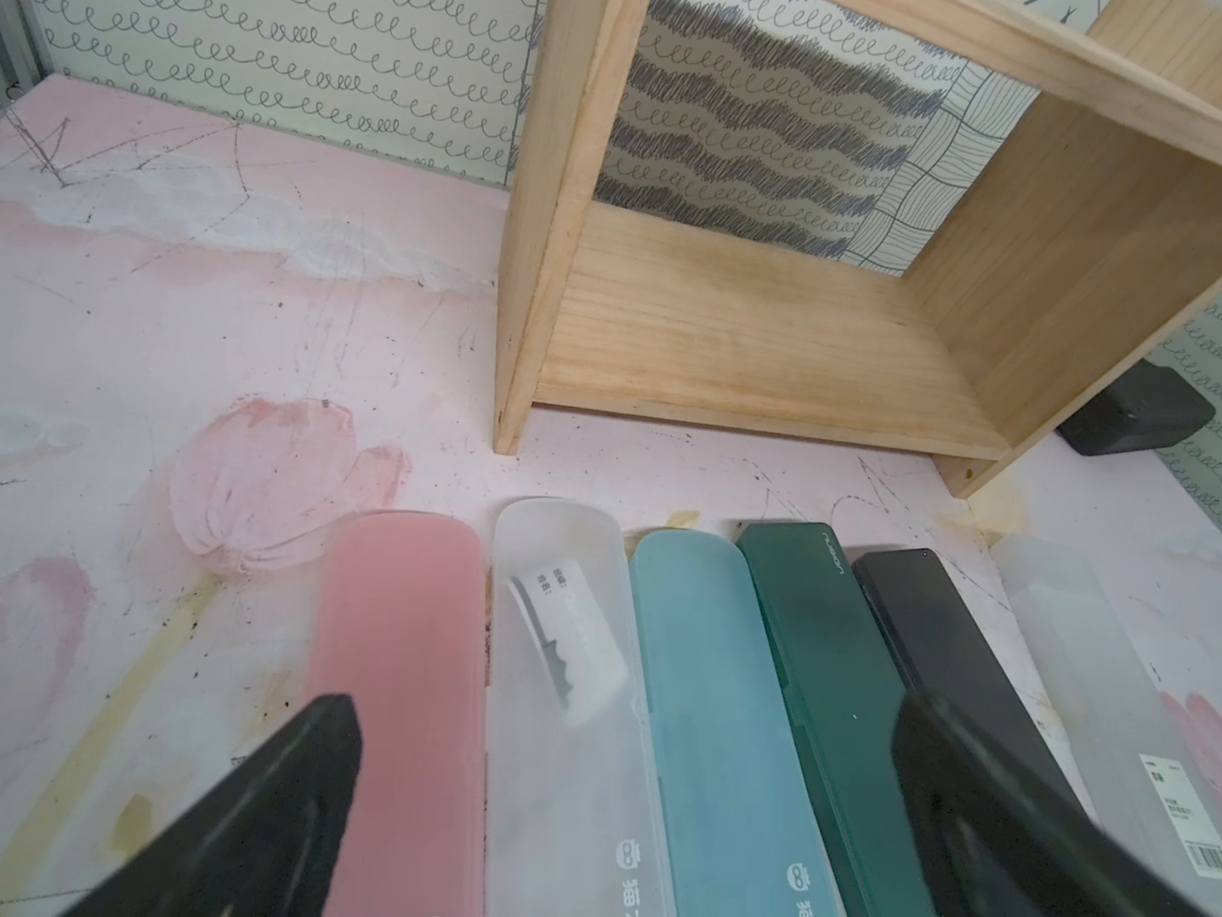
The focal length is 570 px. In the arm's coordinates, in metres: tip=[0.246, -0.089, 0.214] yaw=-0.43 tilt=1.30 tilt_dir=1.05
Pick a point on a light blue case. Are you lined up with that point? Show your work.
Light blue case: pixel (742, 830)
Where the gripper would land if lowered vertically: (480, 907)
Error right in the image ≈ 0.112 m
Error up in the image ≈ 0.028 m
Image right, in the arm's axes = (cos(yaw), sin(yaw)) = (cos(-0.43), sin(-0.43)) = (0.909, -0.417)
Image up, in the arm's axes = (-sin(yaw), cos(yaw)) = (0.417, 0.909)
Move = error right × image right + error up × image up = 0.112 × (0.909, -0.417) + 0.028 × (0.417, 0.909) = (0.113, -0.021) m
Target = tip + move = (0.246, -0.089) + (0.113, -0.021) = (0.359, -0.110) m
Distance to move = √(0.113² + (-0.021)²) = 0.115 m
Lined up (within 0.02 m)? 0.115 ≥ 0.02, so no
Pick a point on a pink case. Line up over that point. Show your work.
Pink case: pixel (396, 653)
Where the gripper would land if lowered vertically: (480, 907)
Error right in the image ≈ -0.053 m
Error up in the image ≈ 0.080 m
Image right, in the arm's axes = (cos(yaw), sin(yaw)) = (cos(-0.43), sin(-0.43)) = (0.909, -0.417)
Image up, in the arm's axes = (-sin(yaw), cos(yaw)) = (0.417, 0.909)
Move = error right × image right + error up × image up = -0.053 × (0.909, -0.417) + 0.080 × (0.417, 0.909) = (-0.015, 0.095) m
Target = tip + move = (0.246, -0.089) + (-0.015, 0.095) = (0.231, 0.006) m
Distance to move = √((-0.015)² + 0.095²) = 0.096 m
Lined up already (within 0.02 m)? 0.096 ≥ 0.02, so no
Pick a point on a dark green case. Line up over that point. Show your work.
Dark green case: pixel (838, 674)
Where the gripper would land if lowered vertically: (480, 907)
Error right in the image ≈ 0.176 m
Error up in the image ≈ 0.097 m
Image right, in the arm's axes = (cos(yaw), sin(yaw)) = (cos(-0.43), sin(-0.43)) = (0.909, -0.417)
Image up, in the arm's axes = (-sin(yaw), cos(yaw)) = (0.417, 0.909)
Move = error right × image right + error up × image up = 0.176 × (0.909, -0.417) + 0.097 × (0.417, 0.909) = (0.200, 0.015) m
Target = tip + move = (0.246, -0.089) + (0.200, 0.015) = (0.446, -0.074) m
Distance to move = √(0.200² + 0.015²) = 0.201 m
Lined up already (within 0.02 m)? 0.201 ≥ 0.02, so no
